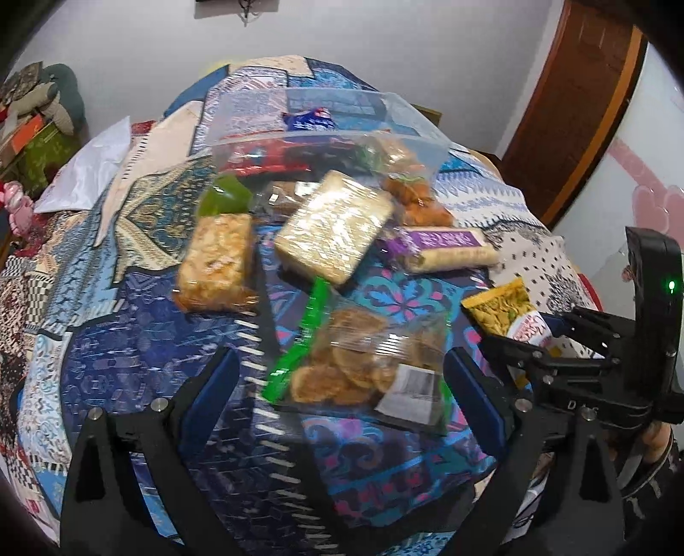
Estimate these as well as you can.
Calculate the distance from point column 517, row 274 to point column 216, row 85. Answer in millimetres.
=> Roughly 607 millimetres
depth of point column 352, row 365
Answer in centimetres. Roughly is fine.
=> Roughly 12 centimetres
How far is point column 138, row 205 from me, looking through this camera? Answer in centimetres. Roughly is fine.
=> Roughly 23 centimetres
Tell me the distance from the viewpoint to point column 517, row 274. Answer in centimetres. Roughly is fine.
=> Roughly 24 centimetres
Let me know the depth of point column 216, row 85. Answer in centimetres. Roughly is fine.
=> Roughly 38 centimetres
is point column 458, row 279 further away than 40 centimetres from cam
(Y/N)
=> N
